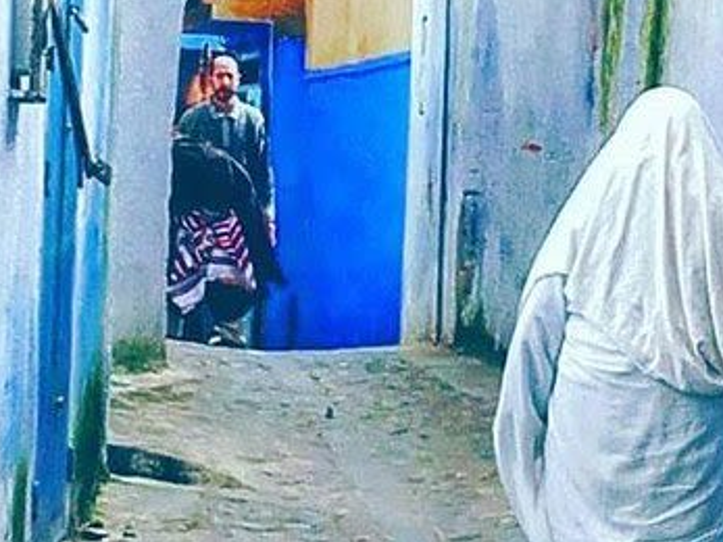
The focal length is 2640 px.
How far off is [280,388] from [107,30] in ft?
11.8

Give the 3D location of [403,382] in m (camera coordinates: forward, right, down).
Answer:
(13.17, 0.21, 0.56)

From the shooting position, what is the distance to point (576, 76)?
41.4 ft

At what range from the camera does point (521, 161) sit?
1370cm

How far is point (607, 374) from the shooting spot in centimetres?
616

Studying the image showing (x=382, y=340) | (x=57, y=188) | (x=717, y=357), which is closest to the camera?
(x=717, y=357)

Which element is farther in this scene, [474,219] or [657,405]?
[474,219]

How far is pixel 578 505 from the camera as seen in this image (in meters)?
6.21

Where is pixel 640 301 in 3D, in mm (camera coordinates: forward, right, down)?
(6136, 650, 70)

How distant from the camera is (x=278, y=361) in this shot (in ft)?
45.2

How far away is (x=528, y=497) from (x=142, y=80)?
223 inches

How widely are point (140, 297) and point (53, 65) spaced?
456 centimetres

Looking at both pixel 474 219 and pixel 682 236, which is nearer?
pixel 682 236

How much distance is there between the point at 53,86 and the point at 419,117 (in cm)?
880

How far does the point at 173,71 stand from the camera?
11.8m

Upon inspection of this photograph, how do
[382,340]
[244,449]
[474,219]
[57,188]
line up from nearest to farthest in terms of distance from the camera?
[57,188], [244,449], [474,219], [382,340]

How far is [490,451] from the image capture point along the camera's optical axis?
11157 mm

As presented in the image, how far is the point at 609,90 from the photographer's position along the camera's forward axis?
11.9 metres

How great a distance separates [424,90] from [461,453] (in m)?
5.40

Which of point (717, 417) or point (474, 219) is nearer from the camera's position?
point (717, 417)

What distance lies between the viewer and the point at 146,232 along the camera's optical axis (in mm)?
11901

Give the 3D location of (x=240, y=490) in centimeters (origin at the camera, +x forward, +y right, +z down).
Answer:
(1008, -46, 84)

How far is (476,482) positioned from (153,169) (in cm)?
230
